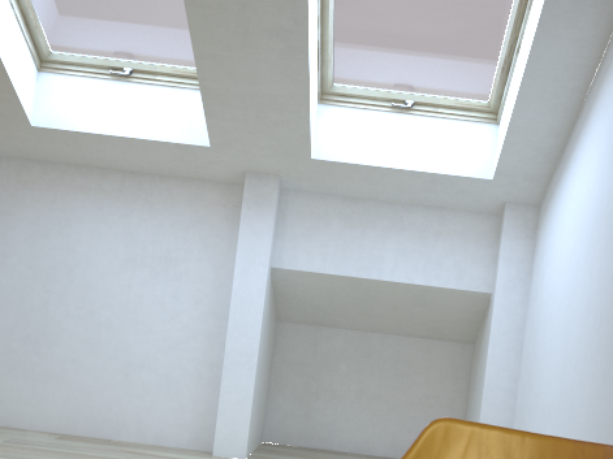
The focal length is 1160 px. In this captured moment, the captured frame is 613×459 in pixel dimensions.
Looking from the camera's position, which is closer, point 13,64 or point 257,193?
point 13,64

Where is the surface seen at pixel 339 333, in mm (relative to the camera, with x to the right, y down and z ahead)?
(223, 715, 7883)

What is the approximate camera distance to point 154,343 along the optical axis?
7103 mm

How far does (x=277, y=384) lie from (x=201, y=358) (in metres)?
0.96

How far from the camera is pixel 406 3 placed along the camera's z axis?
19.6 feet

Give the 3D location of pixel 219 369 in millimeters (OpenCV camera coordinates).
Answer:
(-535, 864, 7068)

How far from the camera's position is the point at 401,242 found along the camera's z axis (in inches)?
278

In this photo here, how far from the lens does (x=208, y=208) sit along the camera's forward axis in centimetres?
715

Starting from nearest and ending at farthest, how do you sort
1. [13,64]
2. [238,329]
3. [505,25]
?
[505,25] < [13,64] < [238,329]

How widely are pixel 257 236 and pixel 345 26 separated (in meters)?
1.42

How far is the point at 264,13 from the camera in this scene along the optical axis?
5.56m

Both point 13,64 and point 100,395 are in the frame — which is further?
point 100,395

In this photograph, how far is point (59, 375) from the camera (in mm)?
7124

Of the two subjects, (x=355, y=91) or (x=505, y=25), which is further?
(x=355, y=91)

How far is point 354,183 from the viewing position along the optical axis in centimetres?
694

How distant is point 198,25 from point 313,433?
3.24m

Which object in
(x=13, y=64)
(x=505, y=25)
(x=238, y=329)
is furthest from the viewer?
(x=238, y=329)

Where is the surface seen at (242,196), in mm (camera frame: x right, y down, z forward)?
(-389, -194, 7143)

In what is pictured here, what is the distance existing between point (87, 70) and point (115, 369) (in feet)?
5.89

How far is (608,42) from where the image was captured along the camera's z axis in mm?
5377

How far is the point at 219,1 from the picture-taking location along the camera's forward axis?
18.1 feet

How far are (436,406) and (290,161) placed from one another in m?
2.12

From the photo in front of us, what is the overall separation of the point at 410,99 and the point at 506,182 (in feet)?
2.40
